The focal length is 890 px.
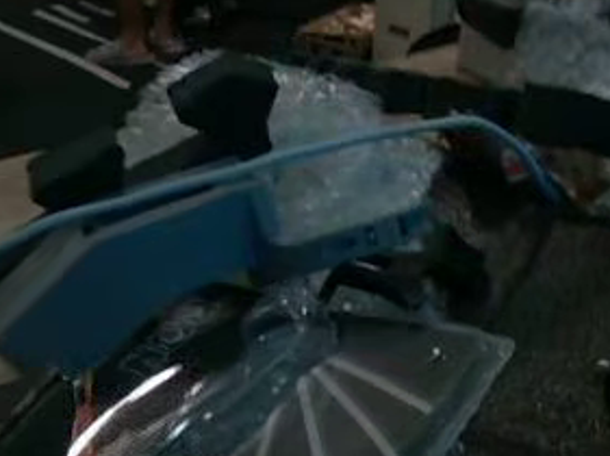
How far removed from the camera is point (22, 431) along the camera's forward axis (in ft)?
0.281

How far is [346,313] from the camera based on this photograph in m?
0.281

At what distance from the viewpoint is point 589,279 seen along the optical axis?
33.3 centimetres

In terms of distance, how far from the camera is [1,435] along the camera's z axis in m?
0.082

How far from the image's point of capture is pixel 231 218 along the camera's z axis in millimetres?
248

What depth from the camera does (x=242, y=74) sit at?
0.272 m
